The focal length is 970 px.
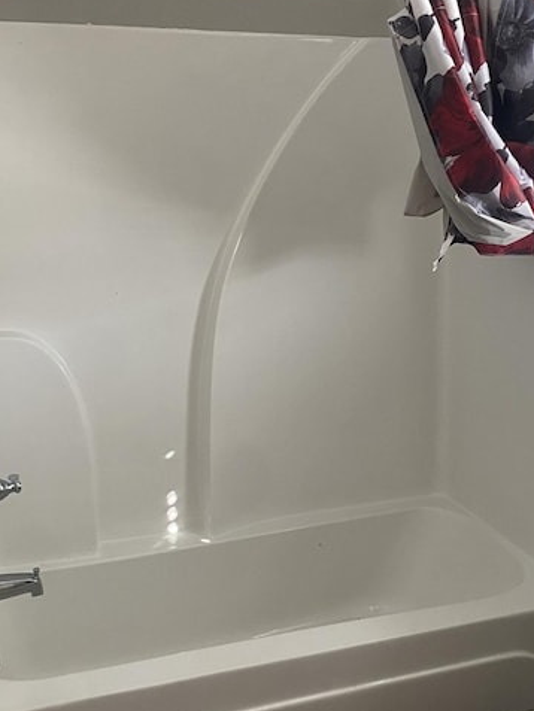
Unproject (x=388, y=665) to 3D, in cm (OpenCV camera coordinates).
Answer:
(26, 67, 209)

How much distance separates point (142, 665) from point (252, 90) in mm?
1438

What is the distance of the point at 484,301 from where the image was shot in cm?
256

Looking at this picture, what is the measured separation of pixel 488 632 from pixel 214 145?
138cm

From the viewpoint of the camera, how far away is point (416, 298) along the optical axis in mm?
2776

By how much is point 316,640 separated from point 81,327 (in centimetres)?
99

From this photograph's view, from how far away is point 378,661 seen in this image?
2074 mm

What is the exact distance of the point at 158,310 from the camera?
257 cm

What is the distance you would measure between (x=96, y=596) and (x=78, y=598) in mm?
46

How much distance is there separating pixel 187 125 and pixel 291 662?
4.39 feet

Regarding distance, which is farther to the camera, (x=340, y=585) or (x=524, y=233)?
(x=340, y=585)

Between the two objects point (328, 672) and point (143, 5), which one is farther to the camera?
point (143, 5)

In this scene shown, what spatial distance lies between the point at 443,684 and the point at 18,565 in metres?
1.11

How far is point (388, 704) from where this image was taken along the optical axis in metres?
2.10

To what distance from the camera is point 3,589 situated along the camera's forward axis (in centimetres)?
203

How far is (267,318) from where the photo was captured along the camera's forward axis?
8.71 ft

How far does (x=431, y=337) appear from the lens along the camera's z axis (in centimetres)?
281

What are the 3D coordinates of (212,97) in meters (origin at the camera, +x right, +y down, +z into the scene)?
(-0.14, -0.67, 2.49)

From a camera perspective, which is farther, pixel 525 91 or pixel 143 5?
pixel 143 5

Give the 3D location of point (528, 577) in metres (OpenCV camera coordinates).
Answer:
(0.64, 0.54, 2.32)

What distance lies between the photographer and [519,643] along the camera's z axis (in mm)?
2190
